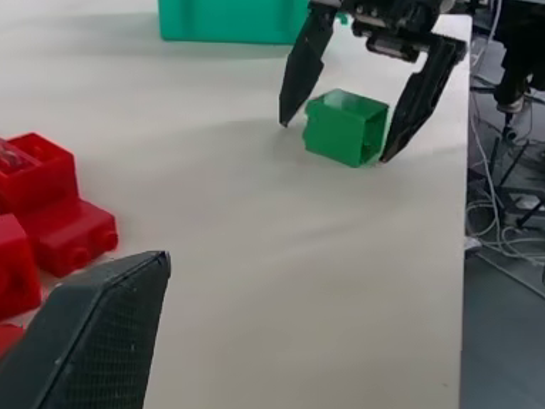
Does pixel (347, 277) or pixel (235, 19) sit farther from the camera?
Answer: pixel (235, 19)
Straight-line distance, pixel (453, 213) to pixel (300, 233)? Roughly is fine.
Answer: 3in
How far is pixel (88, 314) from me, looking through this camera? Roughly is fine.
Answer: 3in
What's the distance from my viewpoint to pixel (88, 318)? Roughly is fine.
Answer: 3in
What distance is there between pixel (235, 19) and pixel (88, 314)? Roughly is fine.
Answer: 18in
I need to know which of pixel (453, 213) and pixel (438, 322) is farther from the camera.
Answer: pixel (453, 213)
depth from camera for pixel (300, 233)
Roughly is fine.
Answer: 10in
